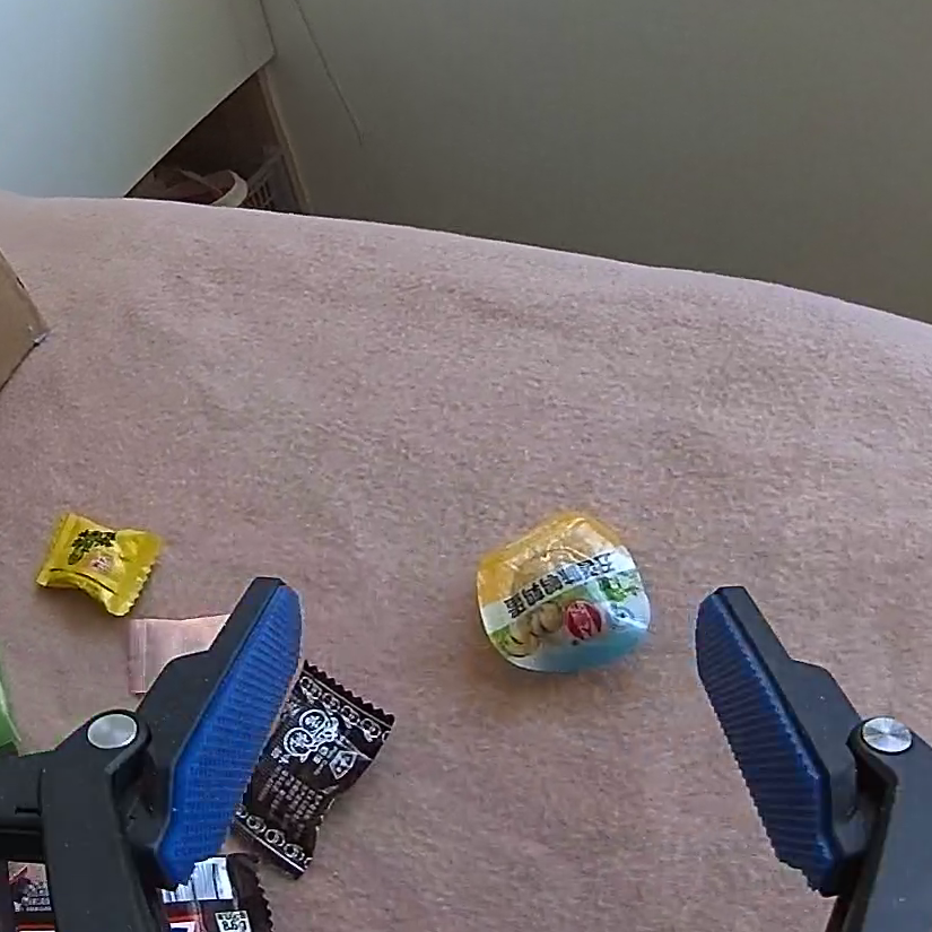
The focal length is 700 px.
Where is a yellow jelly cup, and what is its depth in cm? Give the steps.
Pixel: (563, 609)
Edge pixels: (486, 637), (634, 563)
Size in pixels = sqrt((634 - 486)^2 + (637 - 563)^2) = 165 px
Physical size: about 4.1 cm
Depth = focal length * physical size / size in pixels = 700 * 4.1 / 165 = 17.4 cm
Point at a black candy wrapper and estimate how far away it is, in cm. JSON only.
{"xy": [305, 756], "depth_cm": 14.9}
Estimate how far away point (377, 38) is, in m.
0.613
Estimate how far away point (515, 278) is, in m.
0.246
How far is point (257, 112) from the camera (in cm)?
74.1
